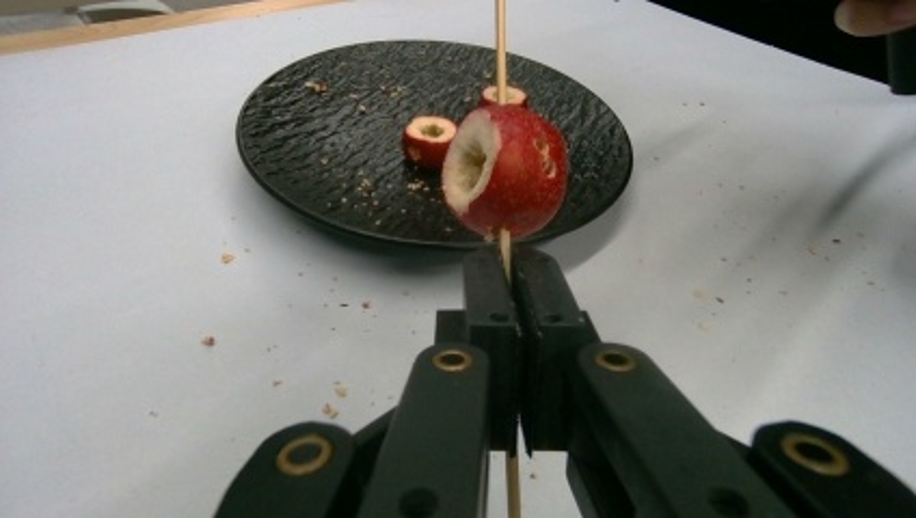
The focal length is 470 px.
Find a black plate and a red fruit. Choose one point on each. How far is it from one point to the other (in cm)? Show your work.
Black plate: pixel (325, 115), depth ≈ 26.3 cm
Red fruit: pixel (506, 167), depth ≈ 8.5 cm
Difference across the image ≈ 10.5 cm
Depth difference = 26.3 − 8.5 = 17.8 cm
Straight-line distance = √(difference across the image² + depth difference²) = √(10.5² + 17.8²) = 20.7 cm
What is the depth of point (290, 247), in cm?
20.8
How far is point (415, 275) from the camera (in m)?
0.20
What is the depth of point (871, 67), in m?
0.46
